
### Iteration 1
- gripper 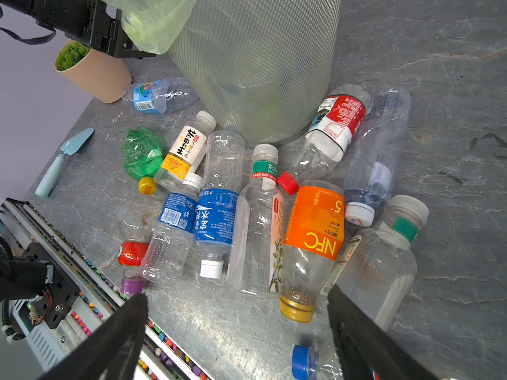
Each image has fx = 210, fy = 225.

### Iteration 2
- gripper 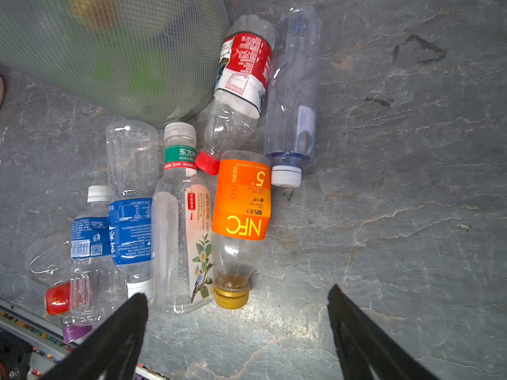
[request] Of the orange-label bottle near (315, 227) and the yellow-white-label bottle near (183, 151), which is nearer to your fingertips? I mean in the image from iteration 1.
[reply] orange-label bottle

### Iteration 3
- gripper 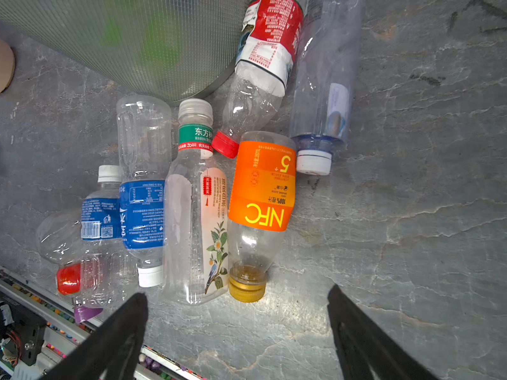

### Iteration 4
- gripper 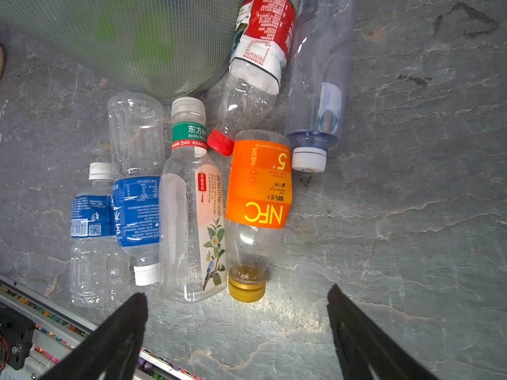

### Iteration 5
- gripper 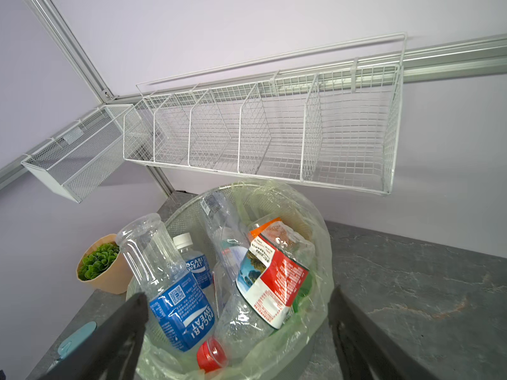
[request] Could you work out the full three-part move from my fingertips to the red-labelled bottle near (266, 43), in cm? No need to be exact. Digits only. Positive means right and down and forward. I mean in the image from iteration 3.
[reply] [3, -11, 18]
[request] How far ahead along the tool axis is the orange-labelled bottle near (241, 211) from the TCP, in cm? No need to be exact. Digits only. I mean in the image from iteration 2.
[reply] 12
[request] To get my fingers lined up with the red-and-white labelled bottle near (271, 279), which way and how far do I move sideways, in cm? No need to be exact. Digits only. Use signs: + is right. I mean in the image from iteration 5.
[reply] 4
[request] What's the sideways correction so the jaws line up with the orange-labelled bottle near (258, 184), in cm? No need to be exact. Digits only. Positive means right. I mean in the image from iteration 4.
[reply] 2
